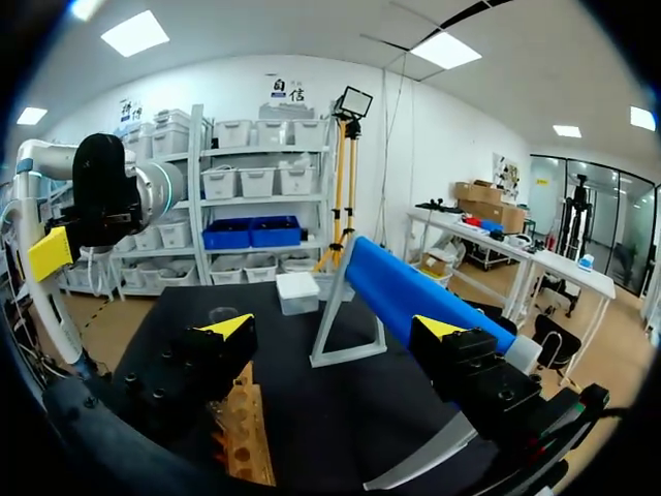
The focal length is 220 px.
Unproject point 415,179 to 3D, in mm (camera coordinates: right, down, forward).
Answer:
(1079, -831, 2695)

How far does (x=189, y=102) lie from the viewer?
1.619 meters

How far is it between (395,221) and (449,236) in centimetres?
96.7

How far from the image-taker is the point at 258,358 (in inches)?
15.55

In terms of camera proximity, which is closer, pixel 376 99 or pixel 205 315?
pixel 205 315

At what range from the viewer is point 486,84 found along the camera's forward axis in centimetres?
177.7

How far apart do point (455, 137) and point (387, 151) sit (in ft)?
4.408

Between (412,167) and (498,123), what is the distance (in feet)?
8.517

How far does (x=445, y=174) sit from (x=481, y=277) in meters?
1.571

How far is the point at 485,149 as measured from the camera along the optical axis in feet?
9.719

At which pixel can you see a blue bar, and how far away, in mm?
(413, 290), 194 mm

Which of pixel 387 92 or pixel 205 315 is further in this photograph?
pixel 387 92

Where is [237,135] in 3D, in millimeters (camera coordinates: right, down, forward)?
(-786, -847, 1479)

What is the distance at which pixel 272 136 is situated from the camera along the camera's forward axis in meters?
1.604

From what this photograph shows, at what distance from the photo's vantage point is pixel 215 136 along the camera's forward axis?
1771 mm

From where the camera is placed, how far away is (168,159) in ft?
4.393

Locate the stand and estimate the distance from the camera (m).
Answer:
[348, 357], 0.401 m

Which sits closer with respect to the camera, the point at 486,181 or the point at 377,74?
the point at 377,74

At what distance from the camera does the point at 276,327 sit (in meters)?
0.504
